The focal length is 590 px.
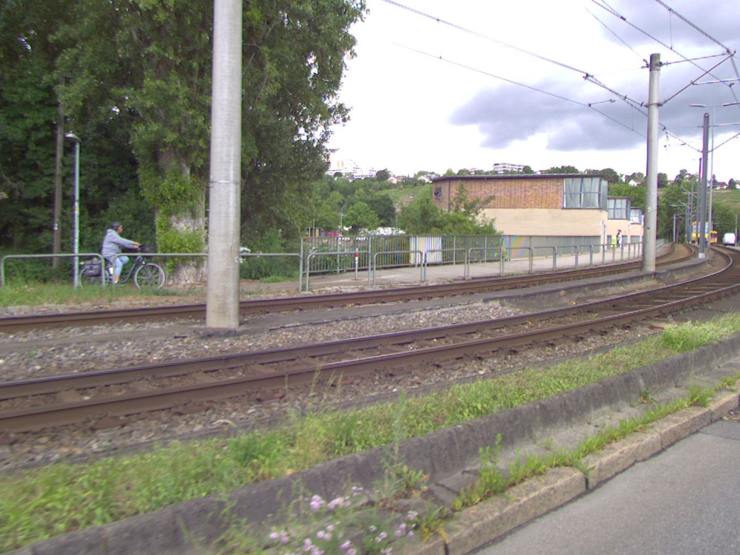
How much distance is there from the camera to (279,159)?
21551 mm

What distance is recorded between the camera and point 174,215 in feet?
50.3

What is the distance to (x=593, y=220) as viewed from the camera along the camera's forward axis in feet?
139

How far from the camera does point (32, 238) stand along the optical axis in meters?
19.3

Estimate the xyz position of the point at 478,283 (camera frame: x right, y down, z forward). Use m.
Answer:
(2.93, 0.14, 15.88)

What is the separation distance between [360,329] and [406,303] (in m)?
1.87

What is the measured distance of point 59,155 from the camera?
17.7 meters

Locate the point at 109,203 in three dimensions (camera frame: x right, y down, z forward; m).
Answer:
(-8.12, -2.22, 18.31)

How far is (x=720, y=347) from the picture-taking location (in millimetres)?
6725

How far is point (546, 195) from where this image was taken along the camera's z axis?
4386cm

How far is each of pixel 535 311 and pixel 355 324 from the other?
4.14 metres

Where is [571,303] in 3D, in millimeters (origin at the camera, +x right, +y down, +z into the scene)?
(4425, 547, 12927)

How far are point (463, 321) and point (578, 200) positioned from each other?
3637cm

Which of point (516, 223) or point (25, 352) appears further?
point (516, 223)

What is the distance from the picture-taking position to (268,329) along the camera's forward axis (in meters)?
8.33

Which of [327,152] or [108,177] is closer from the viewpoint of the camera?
[108,177]

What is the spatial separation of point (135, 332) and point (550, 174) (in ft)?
133

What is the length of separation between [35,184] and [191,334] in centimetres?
1354

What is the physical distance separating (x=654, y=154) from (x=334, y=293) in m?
12.2

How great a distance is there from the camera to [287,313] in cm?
976

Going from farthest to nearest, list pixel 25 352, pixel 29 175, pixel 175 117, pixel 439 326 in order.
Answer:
1. pixel 29 175
2. pixel 175 117
3. pixel 439 326
4. pixel 25 352

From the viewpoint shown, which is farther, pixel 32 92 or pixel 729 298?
pixel 32 92

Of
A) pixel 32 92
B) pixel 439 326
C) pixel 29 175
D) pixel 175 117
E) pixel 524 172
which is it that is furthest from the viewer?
pixel 524 172
